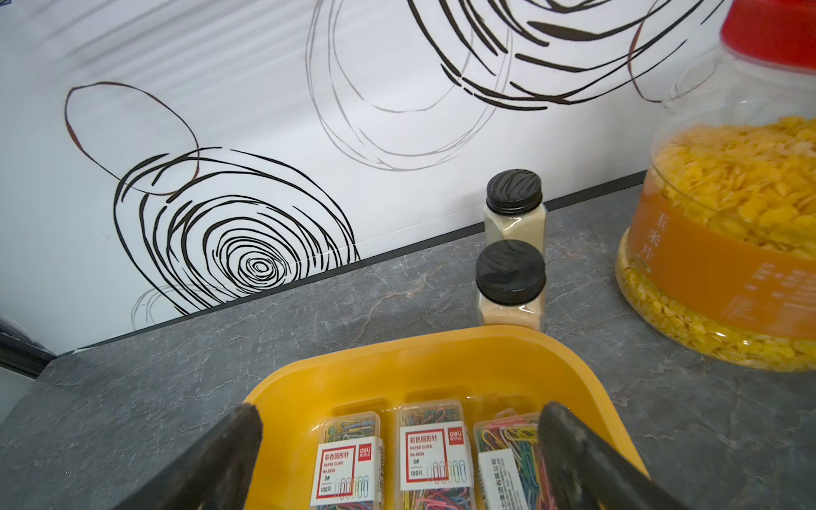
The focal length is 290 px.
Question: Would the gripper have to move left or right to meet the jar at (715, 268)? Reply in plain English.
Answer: It's right for the jar at (715, 268).

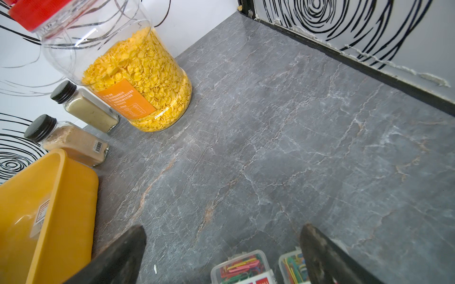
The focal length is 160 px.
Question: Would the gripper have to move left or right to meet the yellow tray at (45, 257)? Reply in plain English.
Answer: It's left for the yellow tray at (45, 257).

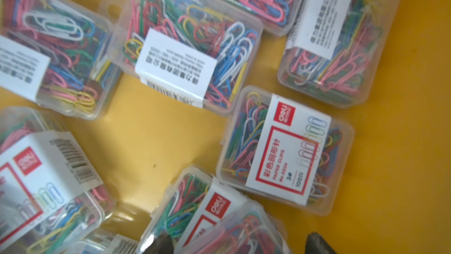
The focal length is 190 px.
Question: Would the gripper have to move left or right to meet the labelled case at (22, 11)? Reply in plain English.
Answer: It's left for the labelled case at (22, 11).

